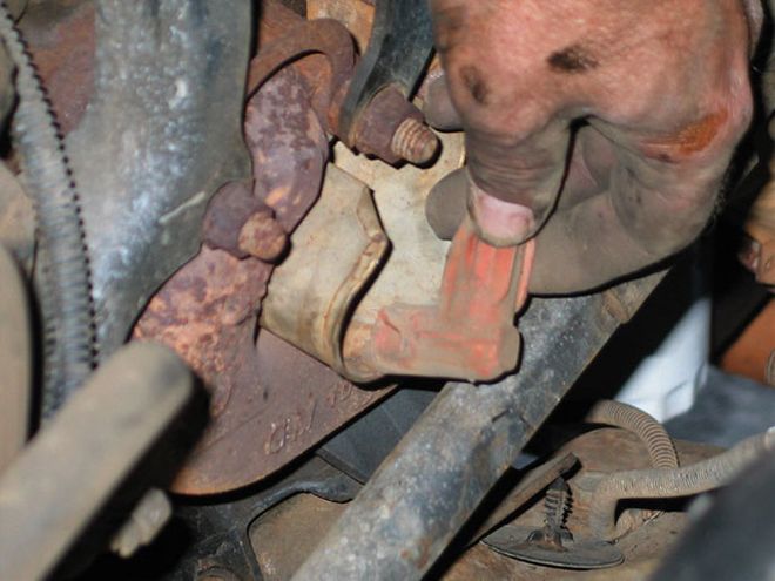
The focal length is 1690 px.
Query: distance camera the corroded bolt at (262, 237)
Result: 53.5 cm.
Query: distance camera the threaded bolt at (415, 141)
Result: 57.2 cm.
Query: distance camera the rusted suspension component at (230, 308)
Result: 55.7 cm.
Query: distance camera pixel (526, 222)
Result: 56.0 cm.
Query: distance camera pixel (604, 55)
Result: 49.6 cm.
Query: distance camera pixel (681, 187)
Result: 52.7 cm.
